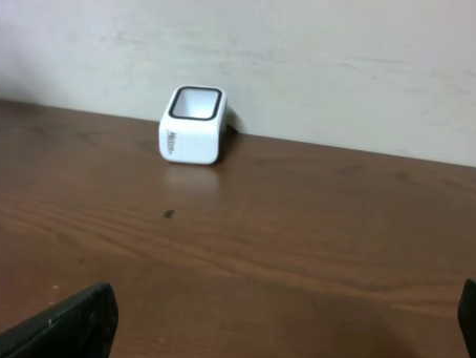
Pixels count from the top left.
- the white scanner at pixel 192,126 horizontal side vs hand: Left.
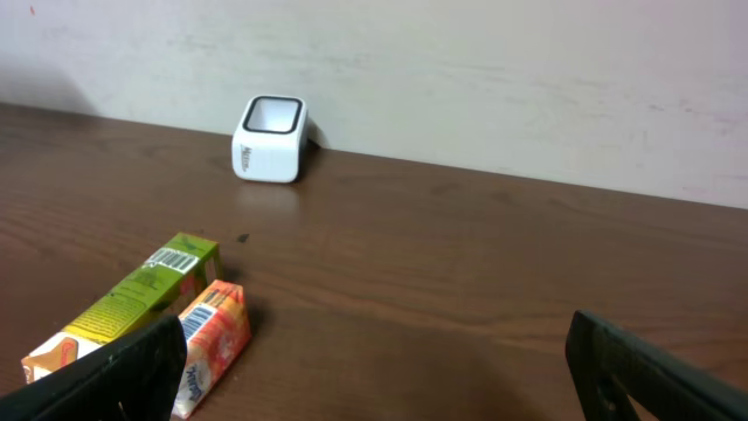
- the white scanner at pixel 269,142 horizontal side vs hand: Left.
